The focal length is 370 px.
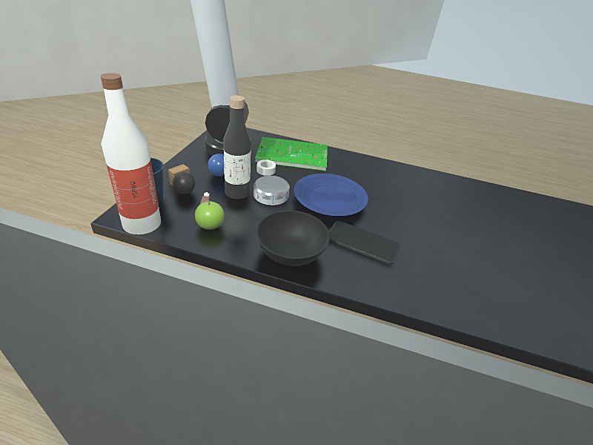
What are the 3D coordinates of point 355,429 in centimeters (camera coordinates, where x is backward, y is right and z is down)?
(-43.5, 7.0, 24.5)

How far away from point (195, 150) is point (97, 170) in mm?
1638

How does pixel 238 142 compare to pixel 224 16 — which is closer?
pixel 238 142

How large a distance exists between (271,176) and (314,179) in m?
0.118

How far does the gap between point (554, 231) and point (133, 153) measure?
95.4 cm

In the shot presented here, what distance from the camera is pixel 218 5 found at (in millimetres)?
812

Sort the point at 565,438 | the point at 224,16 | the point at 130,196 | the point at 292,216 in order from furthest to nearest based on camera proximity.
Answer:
the point at 224,16, the point at 292,216, the point at 130,196, the point at 565,438

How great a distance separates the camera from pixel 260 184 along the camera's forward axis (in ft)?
2.843

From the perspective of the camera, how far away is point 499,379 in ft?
1.021

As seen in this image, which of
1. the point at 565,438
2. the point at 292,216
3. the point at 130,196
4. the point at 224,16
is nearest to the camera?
the point at 565,438

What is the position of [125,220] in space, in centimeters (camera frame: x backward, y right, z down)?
(-72.5, -33.7, -0.4)

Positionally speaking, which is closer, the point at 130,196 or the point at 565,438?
the point at 565,438

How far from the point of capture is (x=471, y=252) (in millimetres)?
800

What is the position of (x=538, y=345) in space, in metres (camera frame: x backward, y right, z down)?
(-0.626, 0.412, 0.209)

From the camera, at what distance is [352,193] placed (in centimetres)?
92.1

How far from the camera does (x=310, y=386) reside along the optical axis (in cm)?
40.8

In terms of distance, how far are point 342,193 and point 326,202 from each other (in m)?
0.061

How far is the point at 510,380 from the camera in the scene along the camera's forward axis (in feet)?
1.019

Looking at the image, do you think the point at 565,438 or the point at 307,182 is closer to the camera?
the point at 565,438

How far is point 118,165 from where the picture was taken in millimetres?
644

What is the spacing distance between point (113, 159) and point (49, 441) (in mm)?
1045

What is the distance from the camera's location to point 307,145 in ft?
3.594

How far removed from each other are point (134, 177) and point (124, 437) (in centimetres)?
51.3
